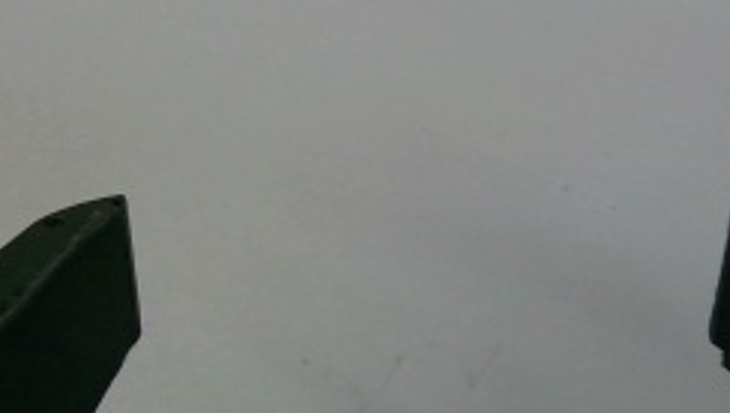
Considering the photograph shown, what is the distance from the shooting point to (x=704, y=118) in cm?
22.0

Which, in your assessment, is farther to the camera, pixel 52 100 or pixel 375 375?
pixel 52 100

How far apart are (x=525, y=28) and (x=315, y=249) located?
0.465 feet

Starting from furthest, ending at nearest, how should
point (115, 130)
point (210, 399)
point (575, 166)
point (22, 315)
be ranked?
point (115, 130), point (575, 166), point (210, 399), point (22, 315)

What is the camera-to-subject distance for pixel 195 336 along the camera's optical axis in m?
0.17

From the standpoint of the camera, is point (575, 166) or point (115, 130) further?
point (115, 130)

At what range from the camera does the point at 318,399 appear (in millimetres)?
154

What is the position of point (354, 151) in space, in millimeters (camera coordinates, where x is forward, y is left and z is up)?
(216, 3, 18)

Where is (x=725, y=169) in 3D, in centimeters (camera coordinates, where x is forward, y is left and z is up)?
(20.3, -11.3, 1.2)

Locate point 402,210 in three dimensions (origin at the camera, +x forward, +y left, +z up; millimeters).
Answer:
(195, -11, -1)

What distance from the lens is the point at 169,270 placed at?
0.18 m

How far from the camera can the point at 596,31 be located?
10.27 inches

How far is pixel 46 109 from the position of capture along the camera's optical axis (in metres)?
0.24

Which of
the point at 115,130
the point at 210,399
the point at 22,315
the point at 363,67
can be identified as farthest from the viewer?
the point at 363,67

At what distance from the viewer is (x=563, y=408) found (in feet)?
0.49

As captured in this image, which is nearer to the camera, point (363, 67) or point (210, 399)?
point (210, 399)

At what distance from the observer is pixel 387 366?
160 mm

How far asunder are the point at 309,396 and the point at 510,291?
0.06m

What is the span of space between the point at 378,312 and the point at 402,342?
0.01m

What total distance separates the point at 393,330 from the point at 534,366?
0.04 metres

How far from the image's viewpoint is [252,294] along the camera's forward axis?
0.578 feet

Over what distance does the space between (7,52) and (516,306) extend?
230 millimetres

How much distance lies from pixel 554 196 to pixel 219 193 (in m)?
0.10
